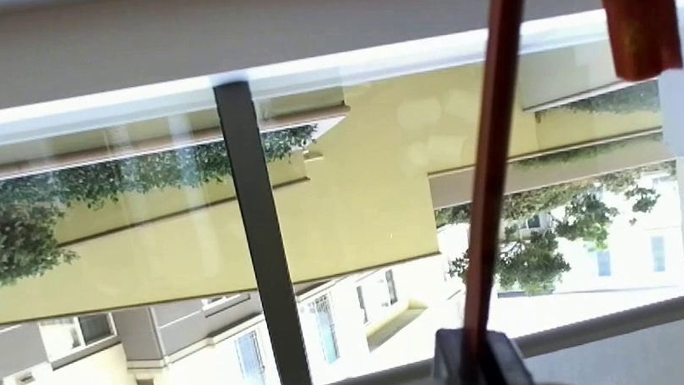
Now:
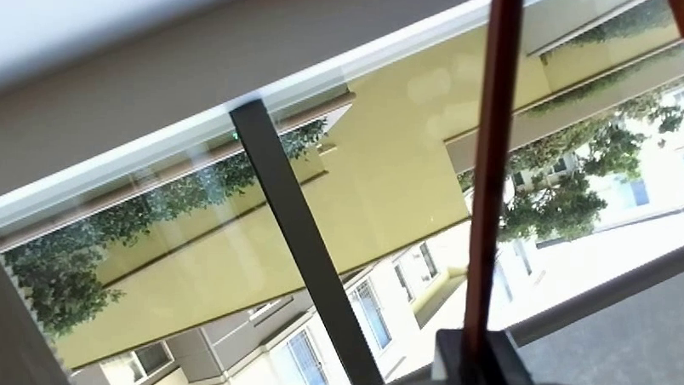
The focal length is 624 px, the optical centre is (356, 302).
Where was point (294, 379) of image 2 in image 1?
[236, 377]
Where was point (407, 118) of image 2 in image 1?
[391, 142]
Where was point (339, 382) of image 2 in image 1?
out of view
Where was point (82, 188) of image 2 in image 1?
[57, 144]
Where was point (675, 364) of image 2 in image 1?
out of view
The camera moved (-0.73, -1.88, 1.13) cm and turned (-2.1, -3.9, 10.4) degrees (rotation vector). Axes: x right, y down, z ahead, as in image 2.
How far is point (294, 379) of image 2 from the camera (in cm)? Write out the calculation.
Match in image 1: (236, 377)
Lens distortion: small
Corrected for the turn = (236, 377) rotated by (2.1, 3.9, -10.4) degrees = (293, 370)
Parallax in y = 370 - 379 = -9 px, too small to triangulate
Estimated depth ~ 104.9 cm
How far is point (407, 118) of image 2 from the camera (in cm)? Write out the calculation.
Match in image 1: (391, 142)
Lens distortion: small
Corrected for the turn = (391, 142) rotated by (2.1, 3.9, -10.4) degrees = (402, 109)
Parallax in y = 109 - 118 = -9 px, too small to triangulate
Estimated depth ~ 100.3 cm
